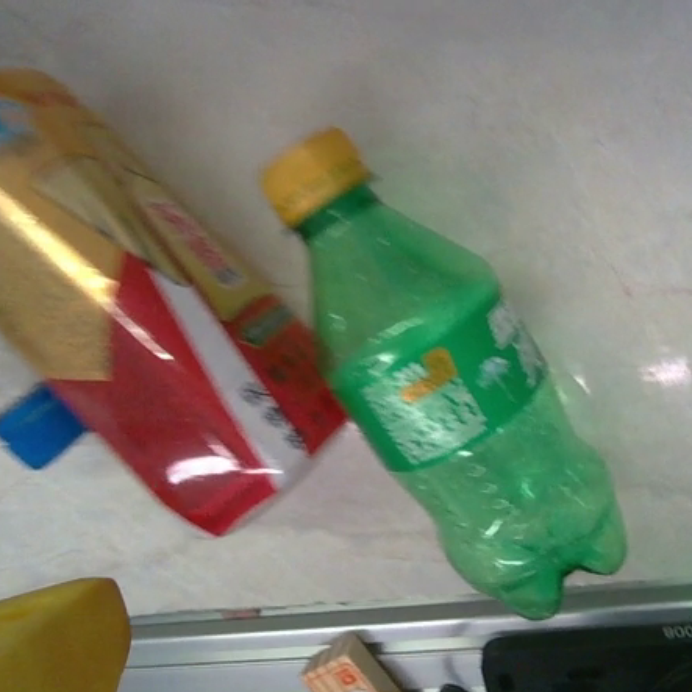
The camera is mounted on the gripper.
**If the camera were centred on the green plastic bottle at (453, 413) and should pan to centre the yellow cap at (316, 172), which pan direction would be an error, left or right?
(A) left
(B) right**
B

**Which way in the image would the yellow cap at (316, 172) need to slide to cover the red-labelled bottle at (181, 375), right or left?
(A) left
(B) right**
A

**Assuming grippers parked at each side edge of the image and the closer one picks things up, will the right gripper pick up the green plastic bottle at (453, 413)?
(A) yes
(B) no**
A

**If held right in front of the wrist camera, which would block less of the view, the yellow cap at (316, 172) or the green plastic bottle at (453, 413)?
(A) the green plastic bottle
(B) the yellow cap**
B

**Viewed upside down, would the yellow cap at (316, 172) look higher in the photo than the green plastic bottle at (453, 413)?
(A) yes
(B) no**
B

